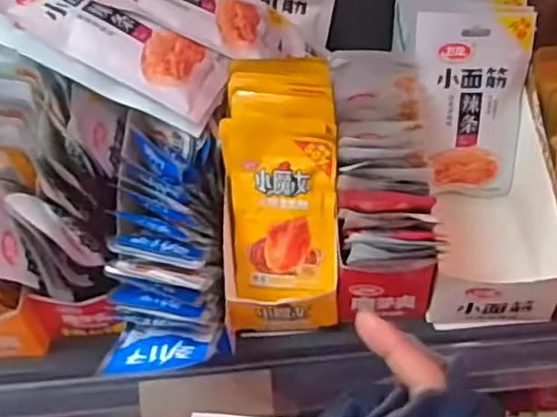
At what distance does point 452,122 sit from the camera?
0.55 m

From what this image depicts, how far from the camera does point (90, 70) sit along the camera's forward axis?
493 mm

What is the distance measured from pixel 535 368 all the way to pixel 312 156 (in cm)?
28.5

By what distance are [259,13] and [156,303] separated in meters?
0.28

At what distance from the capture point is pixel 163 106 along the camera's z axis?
493 mm

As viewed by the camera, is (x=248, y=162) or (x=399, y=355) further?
(x=248, y=162)

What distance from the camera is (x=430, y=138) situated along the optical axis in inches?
22.21

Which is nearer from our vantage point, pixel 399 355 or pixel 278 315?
pixel 399 355

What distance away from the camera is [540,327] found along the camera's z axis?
52.8 centimetres

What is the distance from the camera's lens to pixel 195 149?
50.8 cm

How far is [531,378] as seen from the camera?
581 mm

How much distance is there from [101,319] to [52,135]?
5.96 inches

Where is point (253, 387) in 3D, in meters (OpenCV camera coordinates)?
(-0.018, 0.139, 0.520)

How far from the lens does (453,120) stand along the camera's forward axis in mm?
554

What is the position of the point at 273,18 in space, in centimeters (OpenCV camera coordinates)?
(-0.3, -17.9, 59.8)

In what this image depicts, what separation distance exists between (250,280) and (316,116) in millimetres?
142

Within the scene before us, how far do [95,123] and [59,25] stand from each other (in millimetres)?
76

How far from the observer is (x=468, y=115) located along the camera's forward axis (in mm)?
550

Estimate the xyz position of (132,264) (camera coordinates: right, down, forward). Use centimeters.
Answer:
(-10.1, 3.8, 47.5)

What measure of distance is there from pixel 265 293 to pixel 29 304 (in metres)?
0.18
